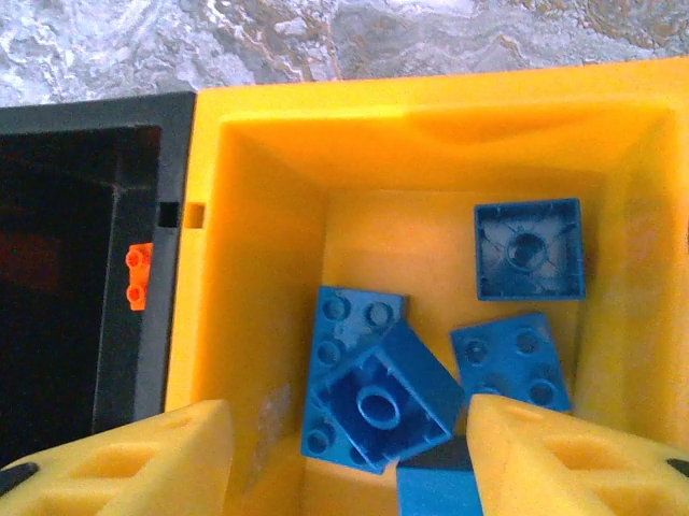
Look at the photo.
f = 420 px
(1) If I poke the blue brick at (530, 247) on its left side, will it slide toward the centre of the photo?
[a] no [b] yes
Solution: [a] no
(2) Would a person facing the camera need to reach to their right to get the blue brick at (530, 247)?
[a] no [b] yes
Solution: [a] no
